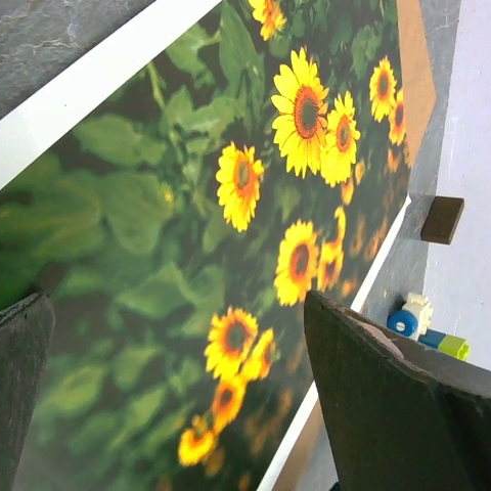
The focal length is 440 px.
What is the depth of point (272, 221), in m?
0.25
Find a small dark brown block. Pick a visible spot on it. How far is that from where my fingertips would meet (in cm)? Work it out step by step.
Where the fingertips would meet: pixel (173, 302), depth ≈ 14.9 cm
Small dark brown block: pixel (445, 212), depth ≈ 50.7 cm
Ahead = object depth − fingertip depth = 50.7 − 14.9 = 35.8 cm
Right of the fingertips ≈ 30.9 cm
Down from the fingertips ≈ -5.9 cm
Distance = √(ahead² + right² + down²) = √(35.8² + 30.9² + (-5.9)²) = 47.7 cm
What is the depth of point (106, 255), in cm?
16.9
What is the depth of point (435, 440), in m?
0.07
